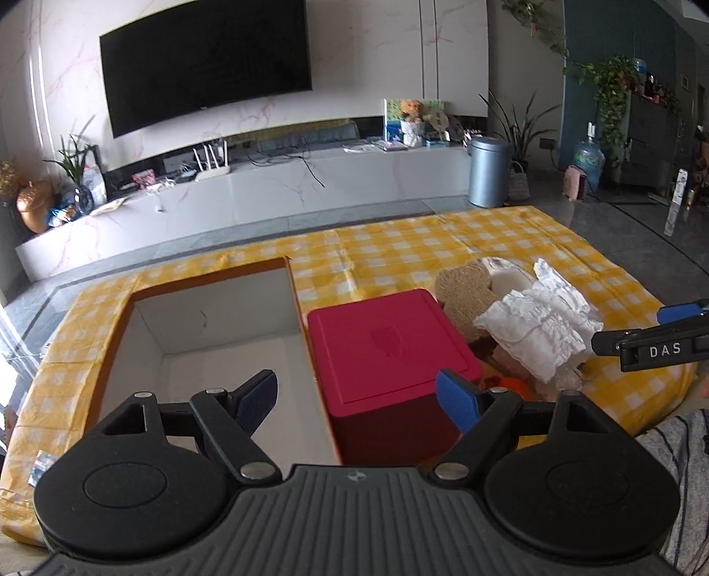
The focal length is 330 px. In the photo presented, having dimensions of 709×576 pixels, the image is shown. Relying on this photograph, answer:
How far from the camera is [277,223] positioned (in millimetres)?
1739

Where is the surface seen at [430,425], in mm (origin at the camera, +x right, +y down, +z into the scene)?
(59, 103, 247)

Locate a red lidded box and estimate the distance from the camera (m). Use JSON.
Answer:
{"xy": [390, 350], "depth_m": 0.253}

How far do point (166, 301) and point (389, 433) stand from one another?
1.001 feet

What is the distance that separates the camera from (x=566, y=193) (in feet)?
6.53

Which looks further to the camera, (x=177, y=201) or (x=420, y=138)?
(x=420, y=138)

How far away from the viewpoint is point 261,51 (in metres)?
1.34

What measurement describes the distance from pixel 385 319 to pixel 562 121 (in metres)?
2.77

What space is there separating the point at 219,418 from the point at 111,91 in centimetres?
211.6

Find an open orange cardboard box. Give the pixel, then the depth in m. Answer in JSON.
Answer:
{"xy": [213, 337], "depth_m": 0.412}

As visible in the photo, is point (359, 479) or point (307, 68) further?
point (307, 68)

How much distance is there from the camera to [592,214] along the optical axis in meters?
1.75

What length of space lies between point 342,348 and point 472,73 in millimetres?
2229

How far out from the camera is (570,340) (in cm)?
29.0

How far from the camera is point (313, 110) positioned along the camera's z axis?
1708 millimetres

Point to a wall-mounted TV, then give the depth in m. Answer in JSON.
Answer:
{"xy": [204, 62], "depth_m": 1.299}

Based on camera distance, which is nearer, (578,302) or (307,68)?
(578,302)

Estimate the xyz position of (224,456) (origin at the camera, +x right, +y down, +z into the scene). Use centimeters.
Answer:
(-2.9, 3.6, 6.3)

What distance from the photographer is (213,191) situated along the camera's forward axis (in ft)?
5.28

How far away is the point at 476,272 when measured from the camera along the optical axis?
0.41m
